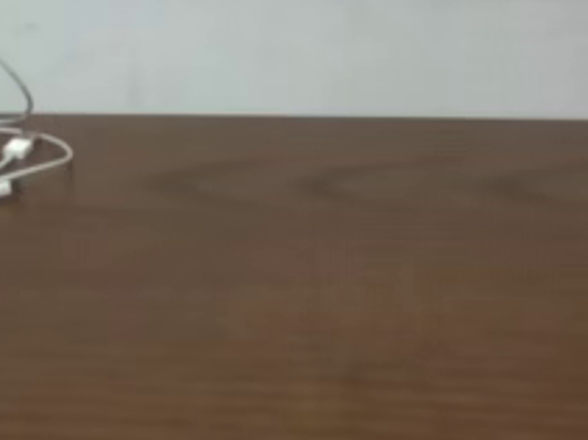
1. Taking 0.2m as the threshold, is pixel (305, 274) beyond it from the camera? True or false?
true
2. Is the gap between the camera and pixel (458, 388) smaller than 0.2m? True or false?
false
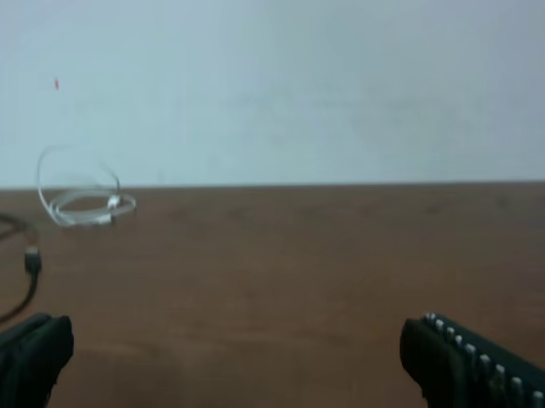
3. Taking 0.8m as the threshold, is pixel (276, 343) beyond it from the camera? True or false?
false
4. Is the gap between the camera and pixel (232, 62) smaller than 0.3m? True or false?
false
